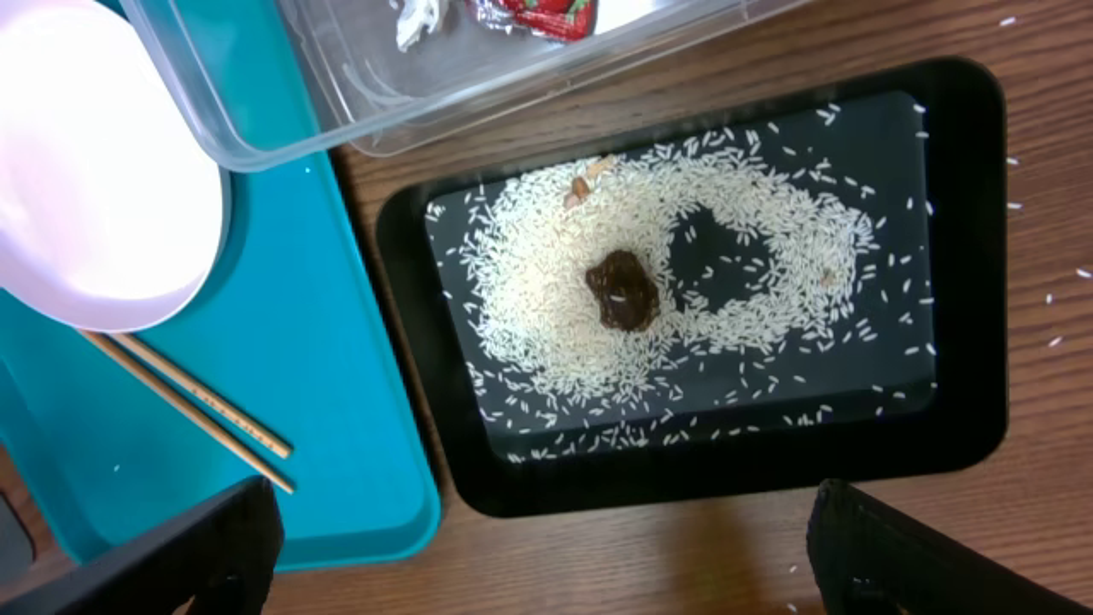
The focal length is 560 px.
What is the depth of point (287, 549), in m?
0.384
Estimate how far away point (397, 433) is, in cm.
34.5
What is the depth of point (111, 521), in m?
0.407
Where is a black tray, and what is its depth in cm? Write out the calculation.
Pixel: (940, 429)
Opposite edges: (422, 378), (1003, 252)
Size in pixels = sqrt((1003 - 422)**2 + (378 - 252)**2) = 595 px
Physical size ~ 28.6 cm
Depth = focal length * physical size / size in pixels = 560 * 28.6 / 595 = 26.9 cm
